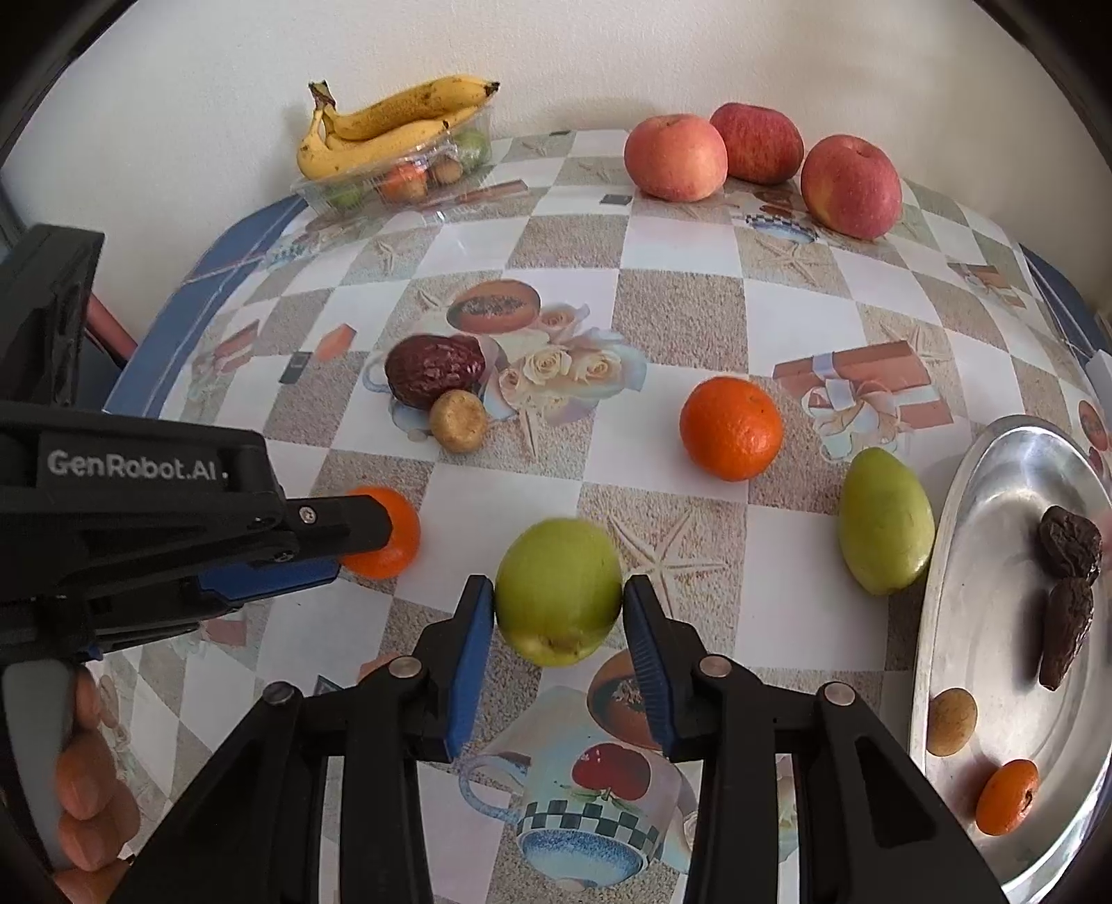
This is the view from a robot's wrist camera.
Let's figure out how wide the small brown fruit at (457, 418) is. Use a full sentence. To grasp the small brown fruit at (457, 418), the gripper must open about 2.3 centimetres.
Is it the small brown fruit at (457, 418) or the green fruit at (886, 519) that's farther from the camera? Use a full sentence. Of the small brown fruit at (457, 418) and the green fruit at (886, 519), the one with the larger depth is the small brown fruit.
